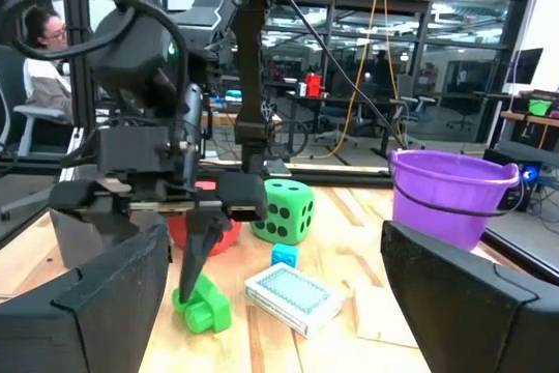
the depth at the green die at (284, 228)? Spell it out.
Nineteen inches.

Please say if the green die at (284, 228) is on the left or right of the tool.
Right.

